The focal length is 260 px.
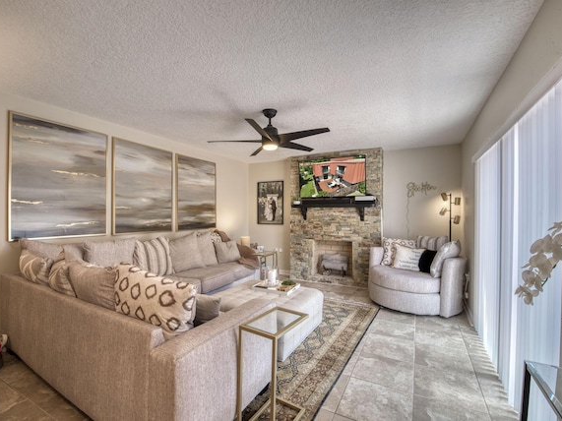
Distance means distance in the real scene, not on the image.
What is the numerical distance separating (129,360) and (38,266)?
146 centimetres

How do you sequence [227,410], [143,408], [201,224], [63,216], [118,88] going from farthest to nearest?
[201,224]
[63,216]
[118,88]
[227,410]
[143,408]

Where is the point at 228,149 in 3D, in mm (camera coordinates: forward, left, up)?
(4917, 988, 1153)

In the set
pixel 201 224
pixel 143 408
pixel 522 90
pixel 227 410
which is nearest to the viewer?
pixel 143 408

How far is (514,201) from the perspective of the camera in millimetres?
1968

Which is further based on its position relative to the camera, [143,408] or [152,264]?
[152,264]

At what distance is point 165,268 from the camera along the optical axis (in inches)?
140

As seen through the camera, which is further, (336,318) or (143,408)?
(336,318)

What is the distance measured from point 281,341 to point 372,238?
330 cm

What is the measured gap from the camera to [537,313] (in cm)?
154

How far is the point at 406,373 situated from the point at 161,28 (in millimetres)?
3239

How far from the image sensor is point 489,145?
99.6 inches

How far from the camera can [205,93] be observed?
2630 mm

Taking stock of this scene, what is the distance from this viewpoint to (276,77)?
2328 millimetres

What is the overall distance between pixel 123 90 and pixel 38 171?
135 centimetres

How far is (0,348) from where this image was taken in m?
2.22

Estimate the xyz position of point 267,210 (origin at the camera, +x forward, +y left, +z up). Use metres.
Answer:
(6.14, 0.33, 0.01)

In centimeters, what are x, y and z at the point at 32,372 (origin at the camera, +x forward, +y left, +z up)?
(217, 213, -139)

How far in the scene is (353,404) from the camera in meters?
1.92

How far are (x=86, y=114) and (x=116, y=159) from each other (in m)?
0.64

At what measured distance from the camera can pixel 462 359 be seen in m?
2.58

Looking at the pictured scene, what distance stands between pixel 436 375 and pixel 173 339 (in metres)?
2.23

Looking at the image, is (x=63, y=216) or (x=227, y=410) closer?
(x=227, y=410)
